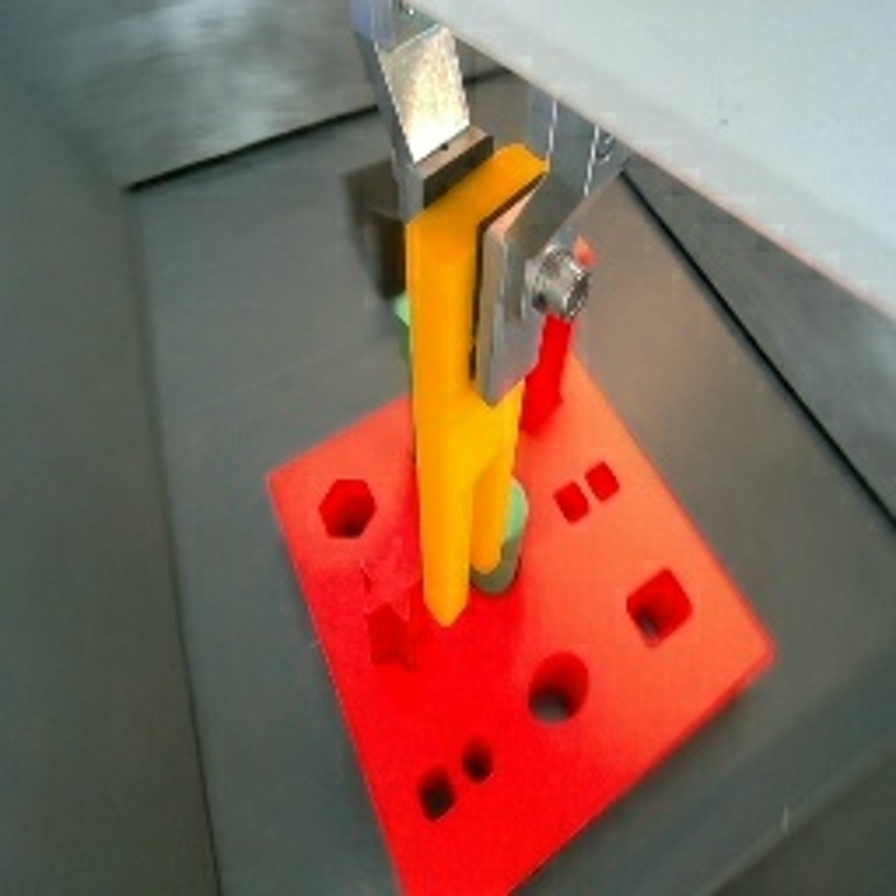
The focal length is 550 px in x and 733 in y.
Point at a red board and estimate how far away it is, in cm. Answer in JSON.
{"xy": [512, 726], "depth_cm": 29.7}
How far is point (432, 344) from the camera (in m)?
0.14
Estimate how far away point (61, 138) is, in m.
0.53
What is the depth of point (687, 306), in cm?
50.3
